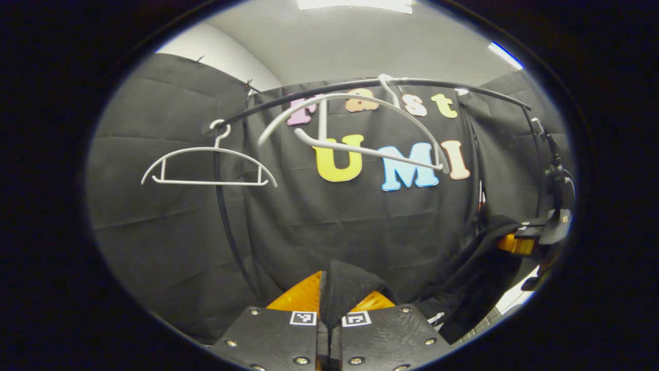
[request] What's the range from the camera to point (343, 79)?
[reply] Approx. 1082mm
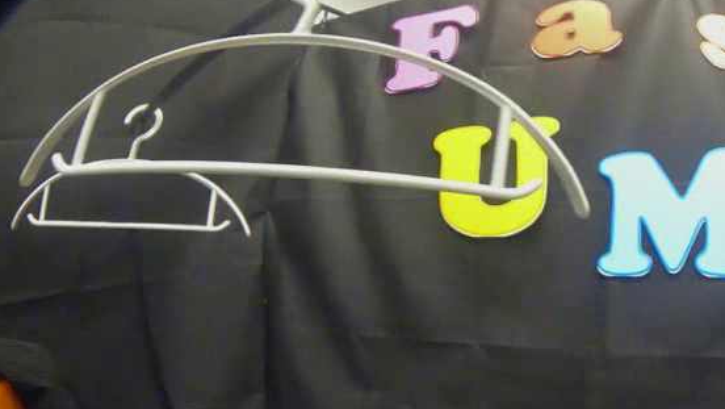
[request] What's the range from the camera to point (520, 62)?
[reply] Approx. 973mm
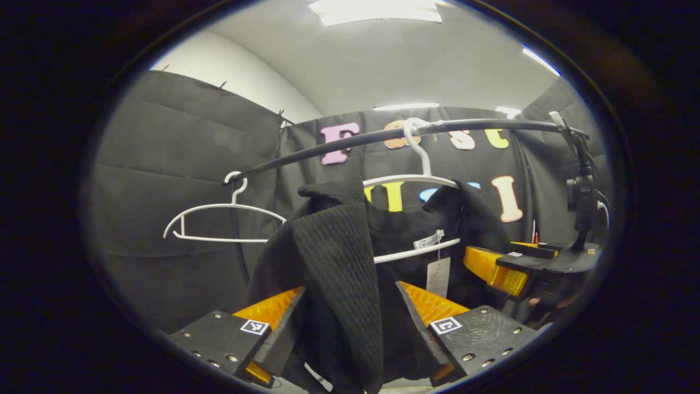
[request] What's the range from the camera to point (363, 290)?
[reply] Approx. 82mm
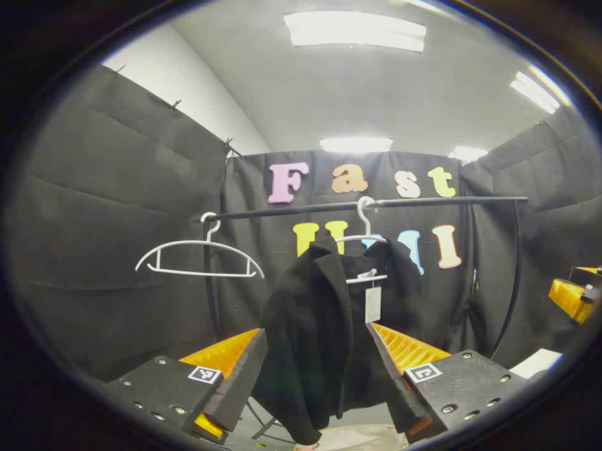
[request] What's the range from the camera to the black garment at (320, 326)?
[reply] Approx. 308mm
